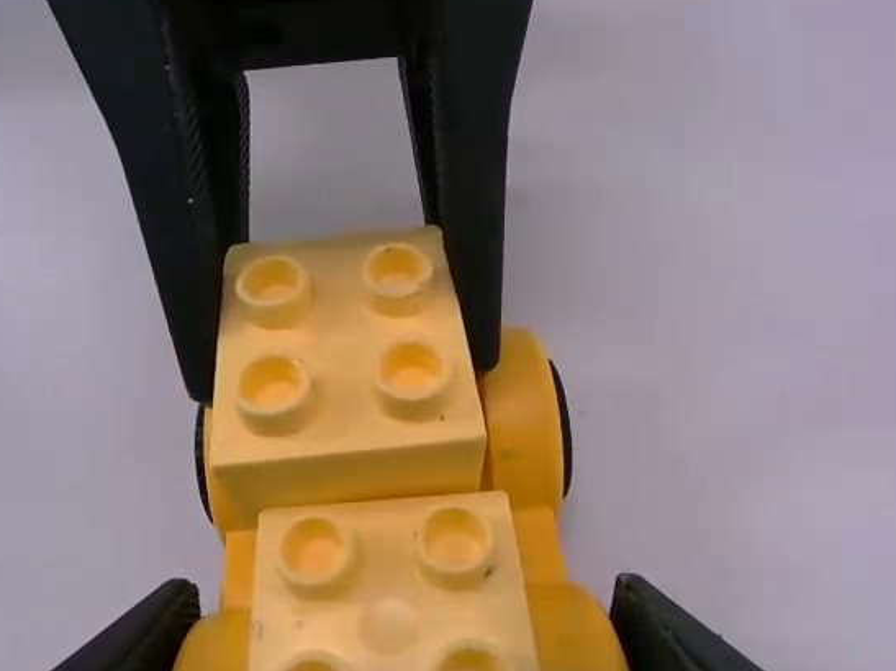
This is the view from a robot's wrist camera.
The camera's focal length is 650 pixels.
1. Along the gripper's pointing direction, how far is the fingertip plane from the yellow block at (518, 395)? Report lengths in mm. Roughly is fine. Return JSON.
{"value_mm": 18}
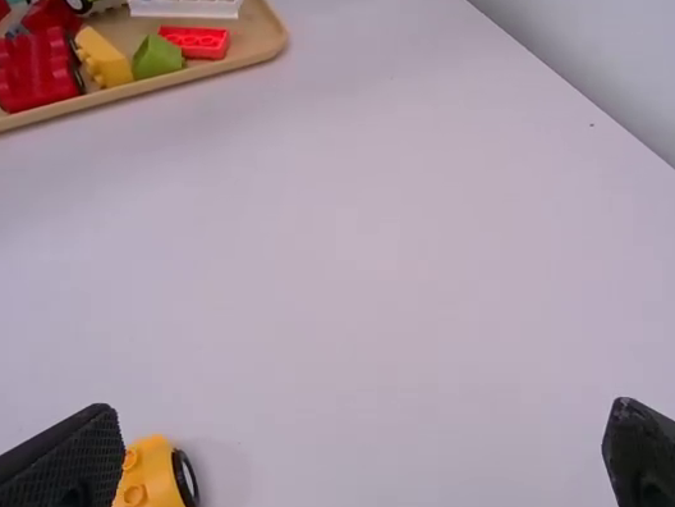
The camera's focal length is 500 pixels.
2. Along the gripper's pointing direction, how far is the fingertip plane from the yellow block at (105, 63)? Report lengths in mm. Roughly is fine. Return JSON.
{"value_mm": 352}
